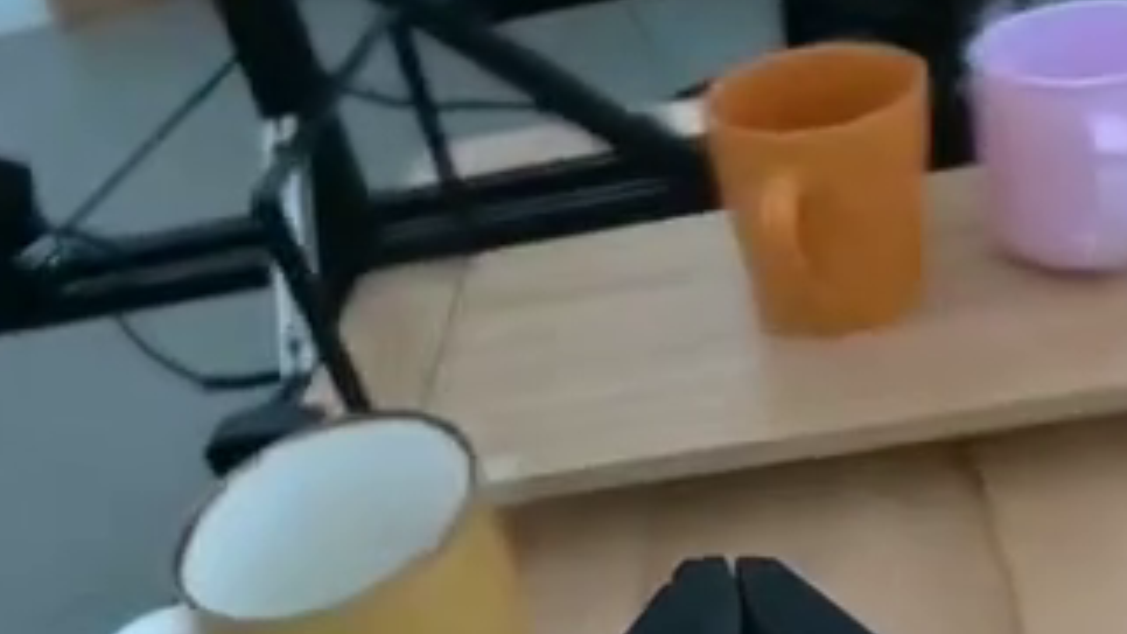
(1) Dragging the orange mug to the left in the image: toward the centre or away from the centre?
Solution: toward the centre
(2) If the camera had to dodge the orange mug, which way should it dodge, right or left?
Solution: left
